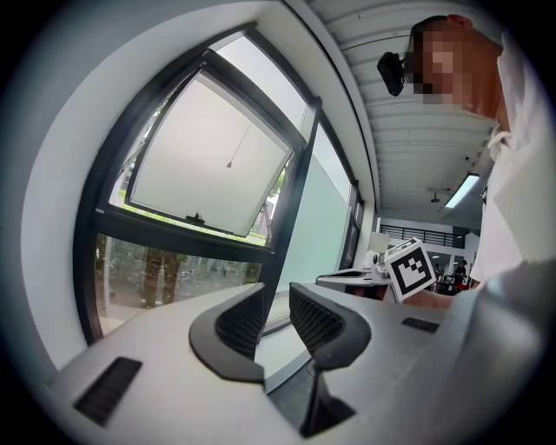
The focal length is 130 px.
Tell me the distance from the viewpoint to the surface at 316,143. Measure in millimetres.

I'd say 1245 millimetres.

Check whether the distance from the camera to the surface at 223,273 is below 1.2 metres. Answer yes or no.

Yes

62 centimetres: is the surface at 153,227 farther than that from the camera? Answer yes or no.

No

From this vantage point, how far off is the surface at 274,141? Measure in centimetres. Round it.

Roughly 85 centimetres.

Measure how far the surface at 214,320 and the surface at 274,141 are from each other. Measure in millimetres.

It's about 1011 millimetres.

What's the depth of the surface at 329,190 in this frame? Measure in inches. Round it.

It's 59 inches away.

